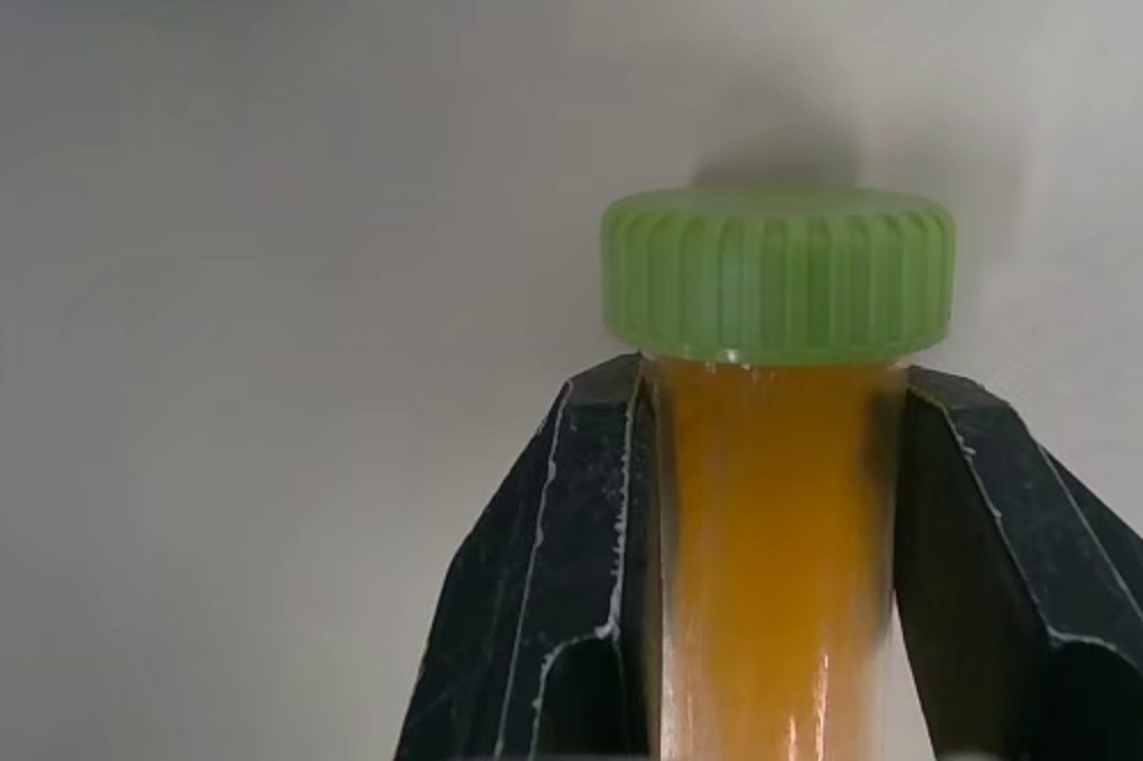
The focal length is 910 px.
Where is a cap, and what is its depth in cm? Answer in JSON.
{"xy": [776, 275], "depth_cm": 7.5}
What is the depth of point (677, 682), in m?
0.089
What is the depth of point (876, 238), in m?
0.076
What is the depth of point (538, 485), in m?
0.070
